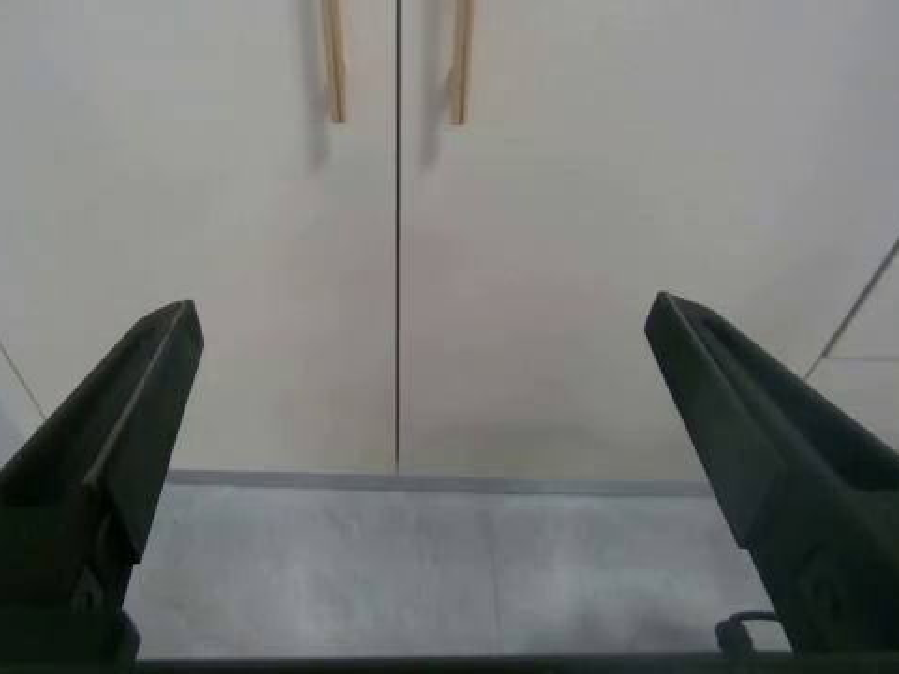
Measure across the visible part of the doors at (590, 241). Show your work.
True size: about 34.8 cm
Edge pixels: (403, 241), (892, 241)
Size in pixels = 892 - 403 = 489 px
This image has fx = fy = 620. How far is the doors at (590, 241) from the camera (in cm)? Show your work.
Depth = focal length * true size / size in pixels = 620 * 34.8 / 489 = 44.1 cm
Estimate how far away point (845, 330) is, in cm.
48.8
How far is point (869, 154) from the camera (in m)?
0.388
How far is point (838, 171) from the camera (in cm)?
39.6
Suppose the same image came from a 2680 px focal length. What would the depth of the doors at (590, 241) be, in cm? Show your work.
Depth = focal length * true size / size in pixels = 2680 * 34.8 / 489 = 190.7 cm
